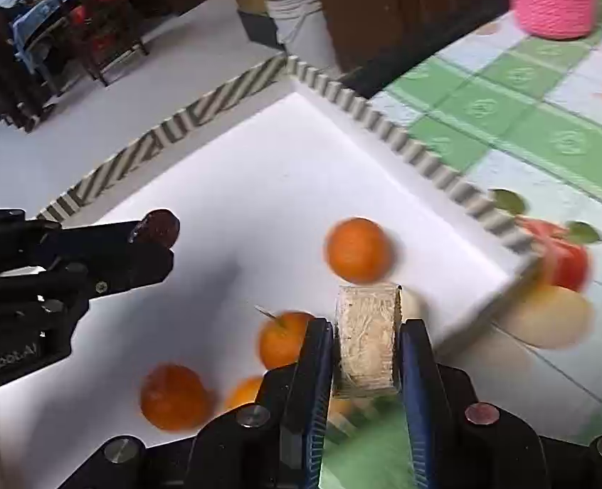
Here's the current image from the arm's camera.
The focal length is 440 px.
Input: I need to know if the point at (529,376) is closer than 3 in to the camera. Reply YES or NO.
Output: NO
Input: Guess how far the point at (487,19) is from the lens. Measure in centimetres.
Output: 34.0 cm
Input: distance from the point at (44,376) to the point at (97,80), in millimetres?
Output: 3244 mm
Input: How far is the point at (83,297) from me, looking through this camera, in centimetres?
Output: 14.5 cm
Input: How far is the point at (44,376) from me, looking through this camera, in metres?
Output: 0.241 m
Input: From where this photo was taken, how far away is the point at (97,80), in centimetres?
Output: 287.5 cm
